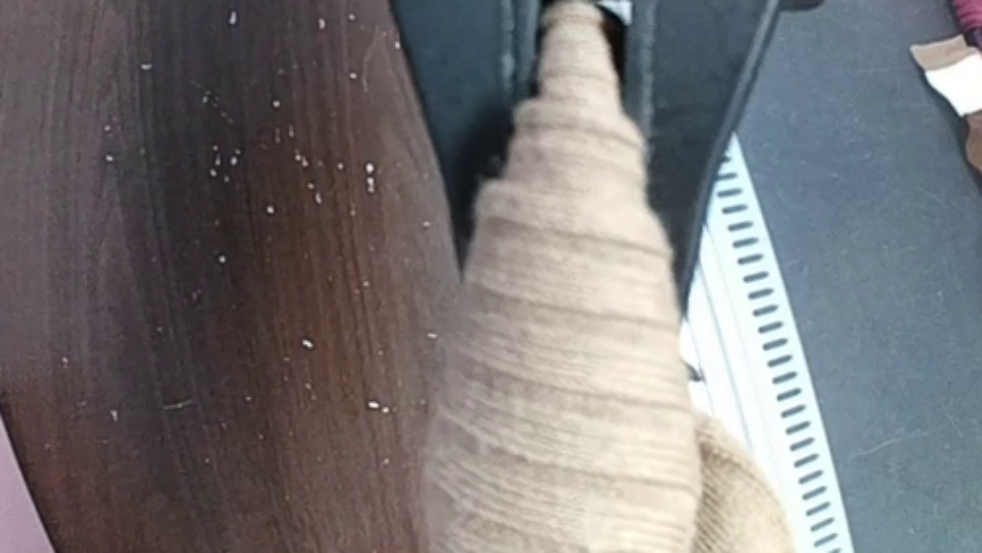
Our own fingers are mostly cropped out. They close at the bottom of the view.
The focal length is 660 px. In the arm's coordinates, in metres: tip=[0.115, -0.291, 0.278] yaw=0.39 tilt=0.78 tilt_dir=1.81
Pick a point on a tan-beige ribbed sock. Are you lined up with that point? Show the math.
Tan-beige ribbed sock: pixel (563, 475)
Where the gripper would land if lowered straight down: (506, 451)
Offset right in the picture ≈ -0.009 m, after correcting for the viewing angle (in raw pixels, the point is right of the landing spot)
Offset up in the picture ≈ 0.013 m, after correcting for the viewing angle (in raw pixels, the point is below the landing spot)
Picture right, in the arm's axes = (cos(yaw), sin(yaw)) = (cos(0.39), sin(0.39)) = (0.925, 0.380)
Picture up, in the arm's axes = (-sin(yaw), cos(yaw)) = (-0.380, 0.925)
Move = offset right · picture right + offset up · picture up = -0.009 · (0.925, 0.380) + 0.013 · (-0.380, 0.925) = (-0.013, 0.009) m
Goal = tip + move = (0.115, -0.291) + (-0.013, 0.009) = (0.102, -0.282) m
Length of the move = √((-0.013)² + 0.009²) = 0.016 m
Lined up (within 0.02 m)? 0.016 < 0.02, so yes
